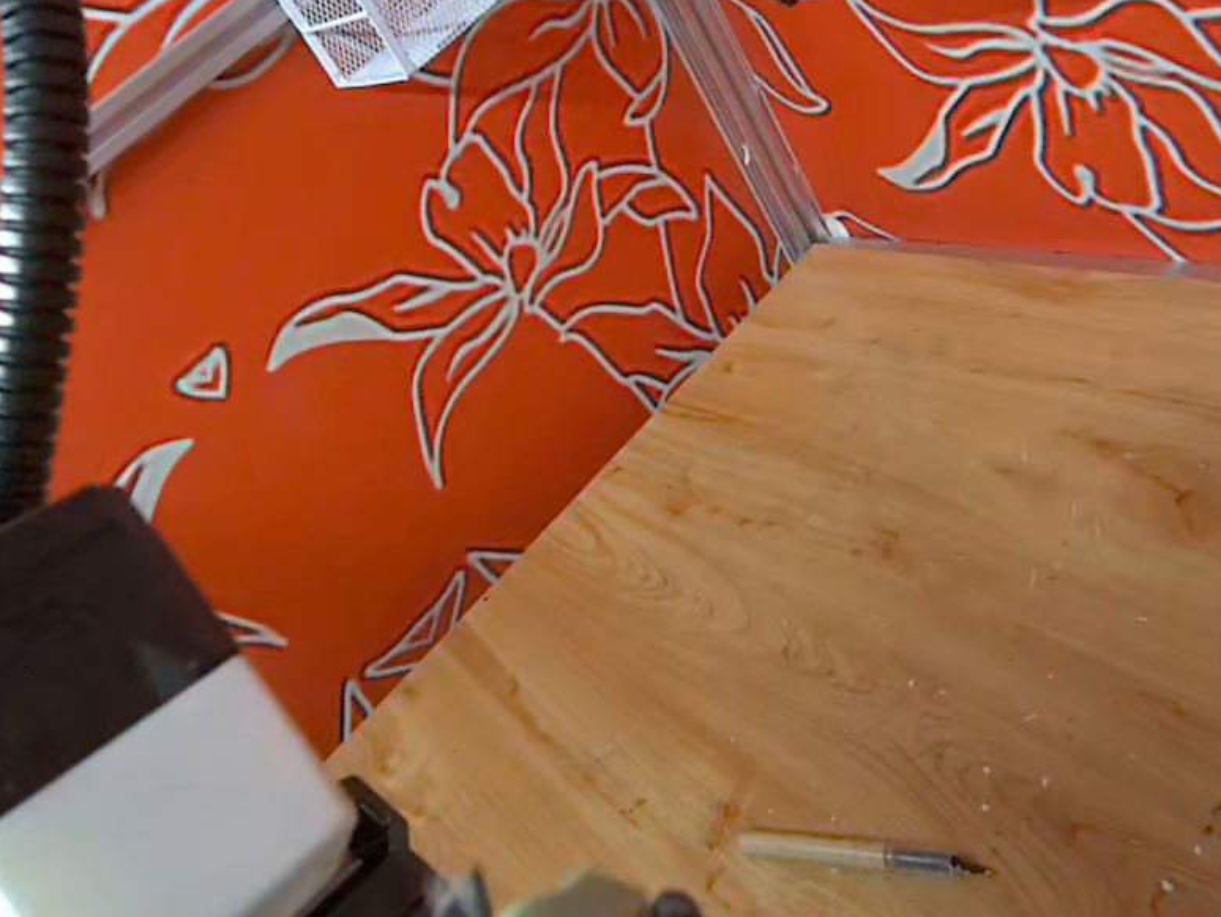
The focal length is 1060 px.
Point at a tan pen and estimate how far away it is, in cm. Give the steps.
Location: (787, 845)
Edge pixels: (739, 838), (987, 870)
Apparent span = sqrt((987 - 739)^2 + (870 - 838)^2) = 250 px
True span: about 12.1 cm
Depth = focal length * true span / apparent span = 1060 * 12.1 / 250 = 51.3 cm
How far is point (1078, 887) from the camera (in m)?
0.43
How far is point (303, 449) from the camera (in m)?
0.80
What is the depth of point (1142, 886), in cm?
42.2
